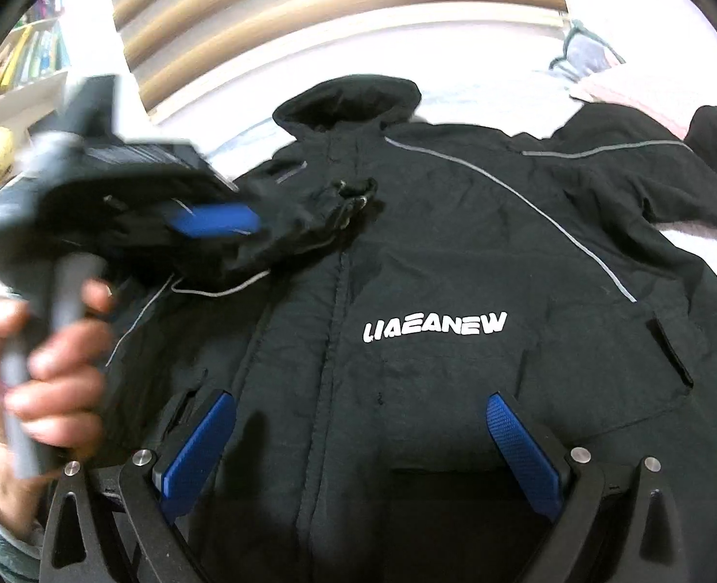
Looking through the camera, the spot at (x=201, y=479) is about 2.8 inches away.
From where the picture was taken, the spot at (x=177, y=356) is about 7.2 inches away.
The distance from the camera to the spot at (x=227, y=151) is 32.7 inches.
